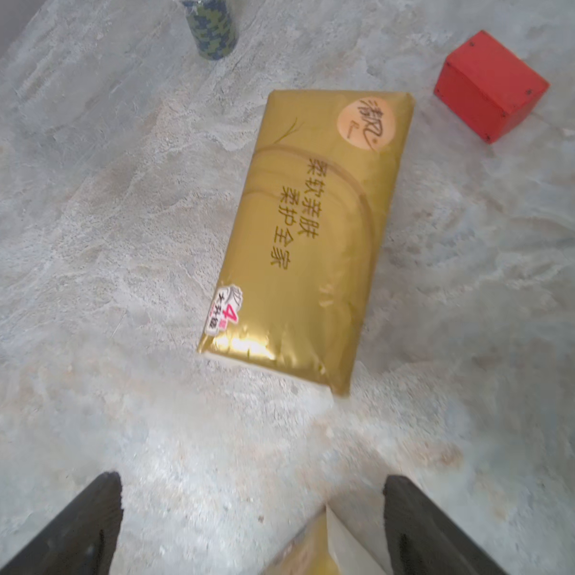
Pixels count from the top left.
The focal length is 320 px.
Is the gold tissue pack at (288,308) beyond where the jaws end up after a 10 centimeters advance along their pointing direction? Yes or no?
no

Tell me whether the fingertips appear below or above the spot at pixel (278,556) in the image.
above

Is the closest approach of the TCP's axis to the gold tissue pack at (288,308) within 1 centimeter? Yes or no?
no

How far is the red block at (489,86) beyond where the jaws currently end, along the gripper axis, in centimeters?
18.7 centimeters

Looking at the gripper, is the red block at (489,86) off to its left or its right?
right

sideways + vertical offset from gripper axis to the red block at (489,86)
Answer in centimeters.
15.5 centimeters to the right; 11.2 centimeters up

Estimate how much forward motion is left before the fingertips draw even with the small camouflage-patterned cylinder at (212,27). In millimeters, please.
289 millimeters

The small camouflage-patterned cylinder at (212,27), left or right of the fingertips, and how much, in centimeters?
3.6 centimeters to the left

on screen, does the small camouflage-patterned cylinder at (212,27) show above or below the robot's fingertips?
above

